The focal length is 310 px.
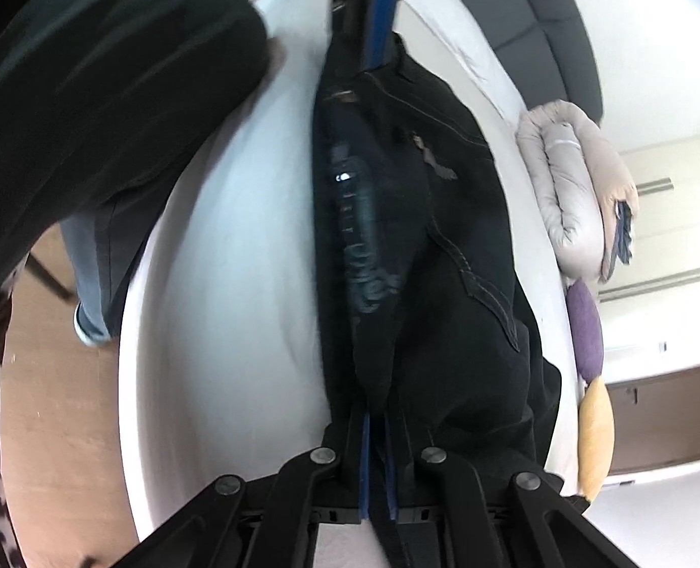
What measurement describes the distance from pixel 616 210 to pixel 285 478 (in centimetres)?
128.5

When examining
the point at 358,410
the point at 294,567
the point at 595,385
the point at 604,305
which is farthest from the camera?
the point at 604,305

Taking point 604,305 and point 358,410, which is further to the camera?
point 604,305

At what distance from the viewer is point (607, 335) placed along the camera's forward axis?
2.145 metres

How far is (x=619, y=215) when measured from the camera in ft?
2.704

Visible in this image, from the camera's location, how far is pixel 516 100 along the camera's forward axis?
1125 mm

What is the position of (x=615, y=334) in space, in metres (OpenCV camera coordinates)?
(2.467, 0.401, 2.082)

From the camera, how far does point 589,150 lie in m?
0.884

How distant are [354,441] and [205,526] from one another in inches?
1.98

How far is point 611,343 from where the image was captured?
83.12 inches

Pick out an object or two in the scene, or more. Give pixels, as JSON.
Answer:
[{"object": "pants", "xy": [421, 248]}]

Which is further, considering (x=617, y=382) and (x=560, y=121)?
(x=617, y=382)

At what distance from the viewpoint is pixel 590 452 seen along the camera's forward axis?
700 millimetres

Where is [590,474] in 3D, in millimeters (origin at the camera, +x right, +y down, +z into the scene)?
(819, 632, 671)

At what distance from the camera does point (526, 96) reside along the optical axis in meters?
1.275

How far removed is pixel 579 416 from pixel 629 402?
251.7cm

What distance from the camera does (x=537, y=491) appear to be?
53mm

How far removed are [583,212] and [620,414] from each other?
279.4 cm
